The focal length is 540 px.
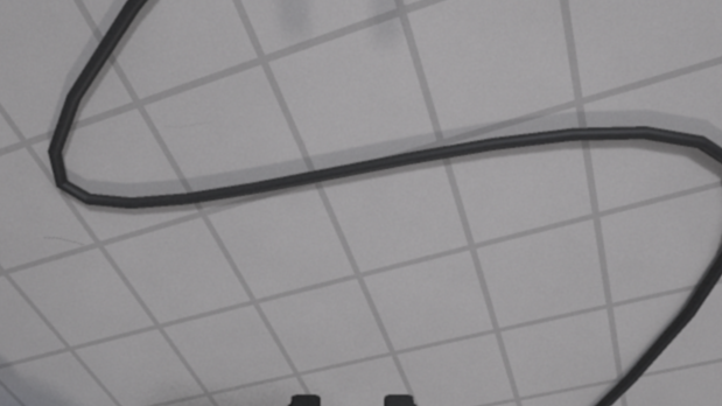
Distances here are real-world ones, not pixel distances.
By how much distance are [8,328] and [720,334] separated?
232 mm

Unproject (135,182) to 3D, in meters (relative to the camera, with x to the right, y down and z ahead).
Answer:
(-0.062, -0.006, 0.149)

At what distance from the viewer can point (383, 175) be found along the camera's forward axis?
14.6 cm

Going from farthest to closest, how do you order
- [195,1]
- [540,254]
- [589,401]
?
[589,401] > [540,254] > [195,1]

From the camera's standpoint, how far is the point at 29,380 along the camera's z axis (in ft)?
0.637

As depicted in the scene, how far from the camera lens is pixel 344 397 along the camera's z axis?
0.635 ft

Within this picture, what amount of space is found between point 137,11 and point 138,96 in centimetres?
2.2

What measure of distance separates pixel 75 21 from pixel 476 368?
15.6cm

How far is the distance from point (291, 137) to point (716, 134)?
108 mm

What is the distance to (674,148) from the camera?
140 mm

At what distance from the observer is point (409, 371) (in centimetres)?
18.6

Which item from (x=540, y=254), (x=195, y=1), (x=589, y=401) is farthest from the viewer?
(x=589, y=401)

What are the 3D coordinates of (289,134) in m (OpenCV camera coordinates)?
(-0.019, -0.018, 0.141)

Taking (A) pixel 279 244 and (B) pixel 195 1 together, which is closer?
(B) pixel 195 1

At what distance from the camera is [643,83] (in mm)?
131

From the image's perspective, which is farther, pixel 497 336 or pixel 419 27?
pixel 497 336

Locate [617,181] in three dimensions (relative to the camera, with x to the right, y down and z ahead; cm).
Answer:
(6.9, -0.6, 14.5)

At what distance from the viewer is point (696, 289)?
0.162m

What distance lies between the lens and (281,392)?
19.3 centimetres

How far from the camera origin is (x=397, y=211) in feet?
0.499

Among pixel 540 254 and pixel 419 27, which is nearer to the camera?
pixel 419 27

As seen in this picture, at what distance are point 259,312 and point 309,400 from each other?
2.52 inches
